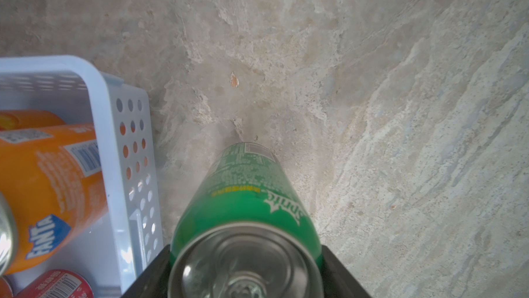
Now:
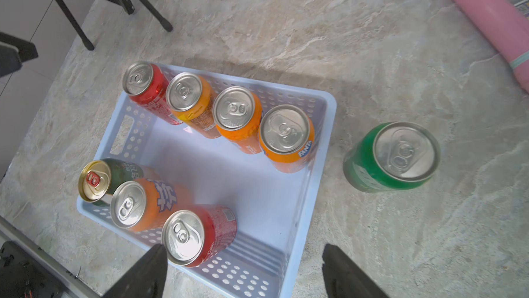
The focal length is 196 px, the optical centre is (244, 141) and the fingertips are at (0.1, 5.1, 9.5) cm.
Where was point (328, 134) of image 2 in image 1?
[115, 164]
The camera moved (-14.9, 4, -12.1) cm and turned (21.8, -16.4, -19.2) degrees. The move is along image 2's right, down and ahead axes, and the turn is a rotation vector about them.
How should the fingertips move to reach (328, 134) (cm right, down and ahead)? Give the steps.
Same point in image 1: (115, 164)
Lens distortion: small
Without the rotation = (115, 164) rotated by (-21.8, 16.4, 19.2) degrees = (165, 202)
Disparity in x = 165 − 328 = -163 px
Pixels from centre = 165 − 244 = -79 px
Depth = (focal length × move right − pixels from centre × move ahead) ÷ disparity = (196 × (-14.9) − (-79) × (-12.1)) ÷ (-163) = (-2920.4 − 955.9) ÷ (-163) = -3876.3 ÷ (-163) = 23.8 cm
Right of the camera = (x − centre x) × depth ÷ focal length = (328 − 244) × 23.8 ÷ 196 = 10.2 cm
Down from the camera = (y − centre y) × depth ÷ focal length = (134 − 141) × 23.8 ÷ 196 = -0.8 cm
From the fingertips = (right, down, depth) − fingertips = (10.2, -0.8, 23.8) − (0.1, 5.1, 9.5) = (10.1, -5.9, 14.3) cm
Would the fingertips close on that exact spot? no
